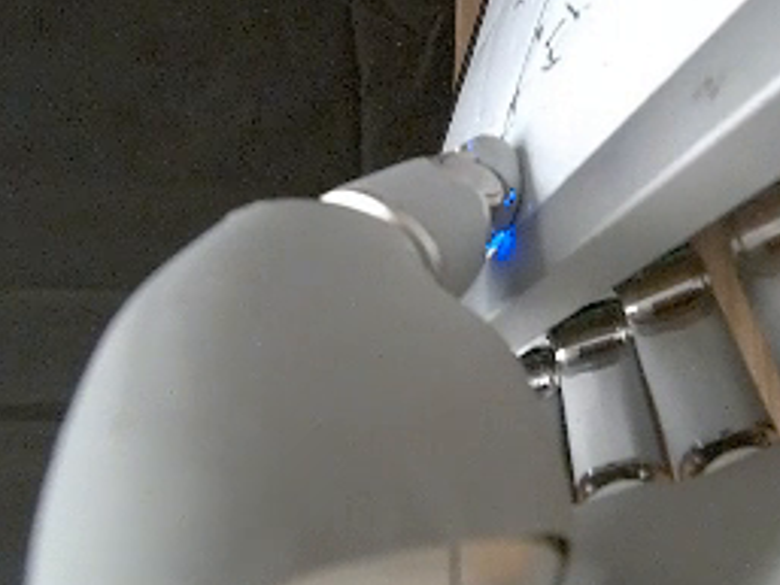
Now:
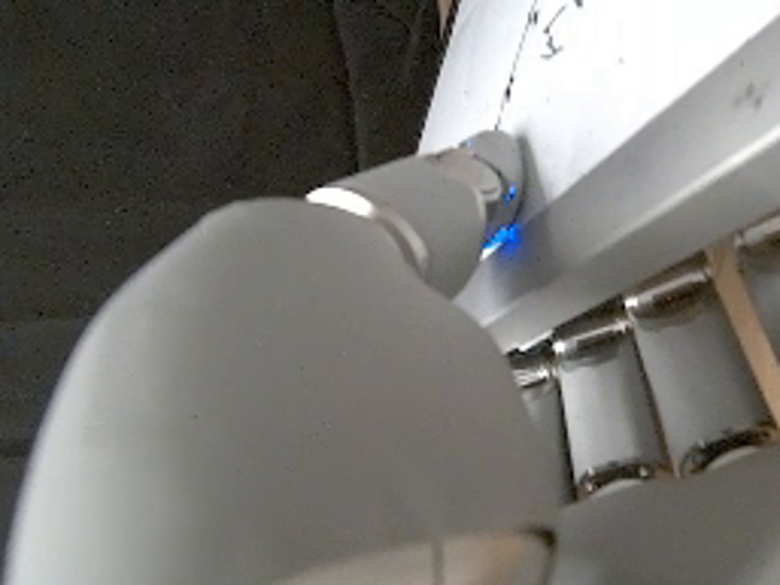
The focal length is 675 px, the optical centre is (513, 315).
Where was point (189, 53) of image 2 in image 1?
[205, 45]
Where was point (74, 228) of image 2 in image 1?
[74, 203]
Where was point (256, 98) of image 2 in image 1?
[266, 94]
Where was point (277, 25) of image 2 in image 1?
[294, 26]
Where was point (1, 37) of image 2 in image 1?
[25, 15]
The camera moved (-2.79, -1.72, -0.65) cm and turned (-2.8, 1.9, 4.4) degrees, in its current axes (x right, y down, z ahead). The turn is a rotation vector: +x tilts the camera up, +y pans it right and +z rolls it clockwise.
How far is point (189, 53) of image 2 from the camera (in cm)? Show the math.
Same point in image 1: (205, 45)
Lens distortion: small, but non-square pixels can throw off triangulation
Depth by eye ~ 57.7 cm
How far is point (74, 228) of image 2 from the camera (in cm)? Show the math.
Same point in image 1: (74, 203)
Lens distortion: small, but non-square pixels can throw off triangulation
Depth by eye ~ 50.6 cm
